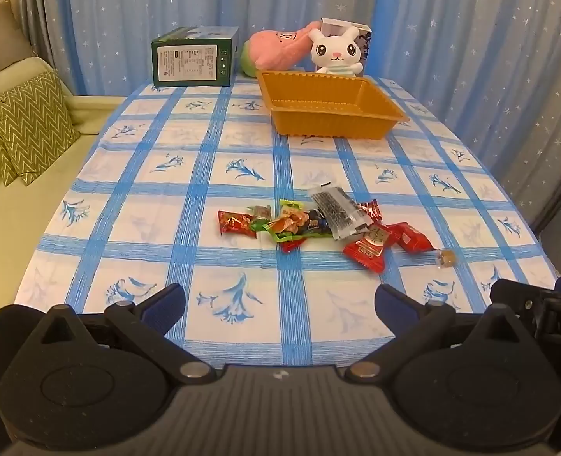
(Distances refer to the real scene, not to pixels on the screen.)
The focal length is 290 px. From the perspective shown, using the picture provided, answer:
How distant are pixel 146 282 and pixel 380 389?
0.934ft

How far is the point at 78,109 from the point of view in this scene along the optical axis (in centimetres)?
100.8

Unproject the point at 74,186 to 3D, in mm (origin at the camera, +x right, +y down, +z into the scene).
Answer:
(-318, -60, 363)

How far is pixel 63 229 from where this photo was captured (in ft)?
1.016

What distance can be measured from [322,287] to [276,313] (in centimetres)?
5.8

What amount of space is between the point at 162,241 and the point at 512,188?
148.8cm

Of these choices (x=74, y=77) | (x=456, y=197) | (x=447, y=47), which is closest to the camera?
(x=456, y=197)

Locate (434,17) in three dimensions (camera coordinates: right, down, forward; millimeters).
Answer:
(507, -679, 660)

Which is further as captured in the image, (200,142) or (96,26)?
(96,26)

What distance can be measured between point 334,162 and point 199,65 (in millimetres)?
430

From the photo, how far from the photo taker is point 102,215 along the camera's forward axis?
33.8 cm

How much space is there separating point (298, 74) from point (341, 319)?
1.720 feet

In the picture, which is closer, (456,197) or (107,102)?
(456,197)

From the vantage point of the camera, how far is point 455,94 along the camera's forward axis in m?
0.825

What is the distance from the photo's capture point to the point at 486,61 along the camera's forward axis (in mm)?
698

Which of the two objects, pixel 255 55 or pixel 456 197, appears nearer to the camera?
pixel 456 197

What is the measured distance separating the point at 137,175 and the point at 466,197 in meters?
0.561

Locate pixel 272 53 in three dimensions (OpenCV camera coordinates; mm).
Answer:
(-20, -441, 644)

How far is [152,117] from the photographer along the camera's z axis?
0.522m

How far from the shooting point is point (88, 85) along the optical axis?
3.537 ft

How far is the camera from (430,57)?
775 mm

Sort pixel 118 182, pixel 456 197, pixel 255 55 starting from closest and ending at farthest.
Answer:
pixel 118 182, pixel 456 197, pixel 255 55

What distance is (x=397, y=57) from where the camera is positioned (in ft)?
2.742
